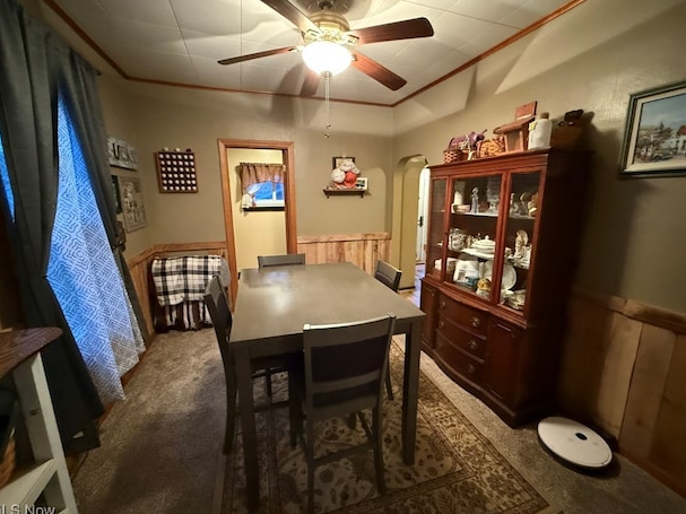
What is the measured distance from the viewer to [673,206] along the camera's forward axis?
4.51 feet

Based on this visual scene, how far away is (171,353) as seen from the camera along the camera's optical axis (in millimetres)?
2771

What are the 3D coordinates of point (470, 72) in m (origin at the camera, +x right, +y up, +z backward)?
(1.09, 1.56, -2.47)

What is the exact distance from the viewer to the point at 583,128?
1.70 metres

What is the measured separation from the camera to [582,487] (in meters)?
1.46

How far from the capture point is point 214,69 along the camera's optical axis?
2668mm

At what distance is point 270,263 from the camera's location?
2.55 meters

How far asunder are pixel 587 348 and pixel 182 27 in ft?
10.8

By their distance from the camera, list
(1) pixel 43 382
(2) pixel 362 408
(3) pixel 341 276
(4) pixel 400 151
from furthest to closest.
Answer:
(4) pixel 400 151, (3) pixel 341 276, (2) pixel 362 408, (1) pixel 43 382

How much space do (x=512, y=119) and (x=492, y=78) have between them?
41 centimetres

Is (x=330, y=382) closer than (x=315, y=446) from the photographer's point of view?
Yes

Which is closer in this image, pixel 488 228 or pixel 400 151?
pixel 488 228

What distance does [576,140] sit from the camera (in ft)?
5.35

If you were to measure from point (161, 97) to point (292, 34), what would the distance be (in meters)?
1.80

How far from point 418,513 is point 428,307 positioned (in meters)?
1.48

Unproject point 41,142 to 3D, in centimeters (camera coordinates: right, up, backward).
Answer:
(-146, 55, -144)

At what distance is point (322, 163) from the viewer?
3.67m

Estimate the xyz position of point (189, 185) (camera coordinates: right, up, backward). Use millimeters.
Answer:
(-1687, 784, -3265)

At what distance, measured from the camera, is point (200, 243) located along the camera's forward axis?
343 centimetres

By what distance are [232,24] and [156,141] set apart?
174 centimetres

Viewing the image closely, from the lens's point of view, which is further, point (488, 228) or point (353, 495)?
point (488, 228)

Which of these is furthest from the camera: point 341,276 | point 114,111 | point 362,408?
point 114,111

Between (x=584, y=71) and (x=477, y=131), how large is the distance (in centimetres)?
83
